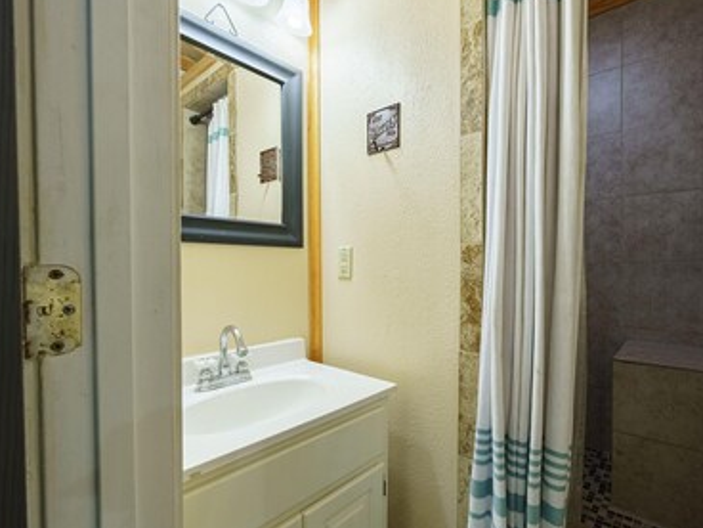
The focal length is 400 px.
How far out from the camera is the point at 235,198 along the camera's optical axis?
141cm

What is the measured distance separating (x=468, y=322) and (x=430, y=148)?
53 centimetres

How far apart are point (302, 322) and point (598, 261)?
1.56m

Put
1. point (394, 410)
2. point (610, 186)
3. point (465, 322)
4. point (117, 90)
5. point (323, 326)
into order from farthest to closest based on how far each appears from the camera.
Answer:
point (610, 186)
point (323, 326)
point (394, 410)
point (465, 322)
point (117, 90)

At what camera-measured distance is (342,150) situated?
1469 mm

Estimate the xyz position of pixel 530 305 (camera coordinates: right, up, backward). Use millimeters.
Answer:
(462, -105, -930)

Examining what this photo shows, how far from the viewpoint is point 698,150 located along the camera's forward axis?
1.55 m

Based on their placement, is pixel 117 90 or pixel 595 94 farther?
pixel 595 94

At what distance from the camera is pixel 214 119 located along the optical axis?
1.40 meters

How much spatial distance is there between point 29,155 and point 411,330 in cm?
101

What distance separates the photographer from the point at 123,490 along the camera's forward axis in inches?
17.4

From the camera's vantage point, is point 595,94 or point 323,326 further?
point 595,94

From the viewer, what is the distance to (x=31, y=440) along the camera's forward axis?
405mm

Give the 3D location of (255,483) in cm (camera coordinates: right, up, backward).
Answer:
(-18, -45, -86)

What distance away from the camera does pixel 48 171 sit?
0.41 m

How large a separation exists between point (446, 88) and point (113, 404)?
1.09m

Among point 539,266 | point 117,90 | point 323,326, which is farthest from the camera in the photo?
point 323,326

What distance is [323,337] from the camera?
5.12 feet

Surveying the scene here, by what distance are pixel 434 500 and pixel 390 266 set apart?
0.74 m

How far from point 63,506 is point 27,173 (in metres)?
0.30

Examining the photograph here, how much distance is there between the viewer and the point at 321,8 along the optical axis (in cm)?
156

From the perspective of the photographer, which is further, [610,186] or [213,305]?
[610,186]

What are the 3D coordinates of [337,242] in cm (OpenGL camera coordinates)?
(-2, 8, -150)
